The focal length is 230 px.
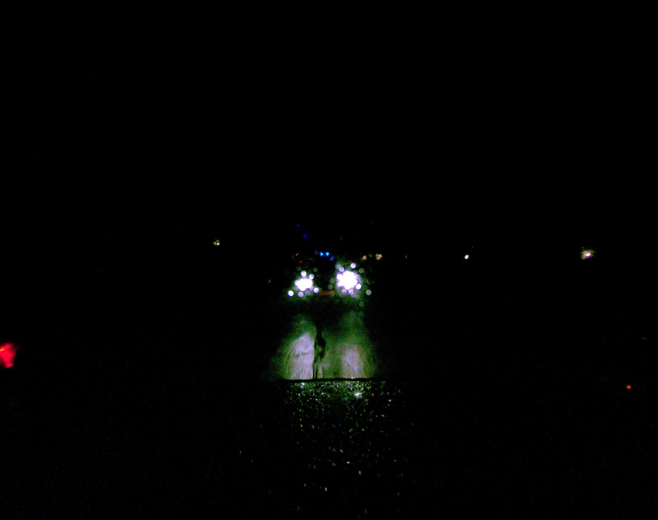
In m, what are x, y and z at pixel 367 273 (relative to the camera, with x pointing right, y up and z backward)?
(4.18, -1.17, -26.03)

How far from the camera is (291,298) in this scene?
33.4ft

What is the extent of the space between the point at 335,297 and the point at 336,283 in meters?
0.43

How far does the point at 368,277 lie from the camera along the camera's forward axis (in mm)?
19672

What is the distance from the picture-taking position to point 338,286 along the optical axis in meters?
7.35

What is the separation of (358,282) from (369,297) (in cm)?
630

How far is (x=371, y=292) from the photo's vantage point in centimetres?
1125

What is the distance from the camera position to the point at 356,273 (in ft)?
82.1

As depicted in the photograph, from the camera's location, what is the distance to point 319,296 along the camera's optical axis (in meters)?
7.08

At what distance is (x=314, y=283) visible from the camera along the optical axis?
291 inches

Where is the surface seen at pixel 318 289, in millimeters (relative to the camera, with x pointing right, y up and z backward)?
(-383, -876, -7423)

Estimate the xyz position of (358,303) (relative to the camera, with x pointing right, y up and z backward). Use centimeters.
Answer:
(103, -152, -854)

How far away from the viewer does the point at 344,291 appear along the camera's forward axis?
310 inches

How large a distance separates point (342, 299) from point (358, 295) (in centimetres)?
307

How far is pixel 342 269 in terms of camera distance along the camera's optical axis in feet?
29.9
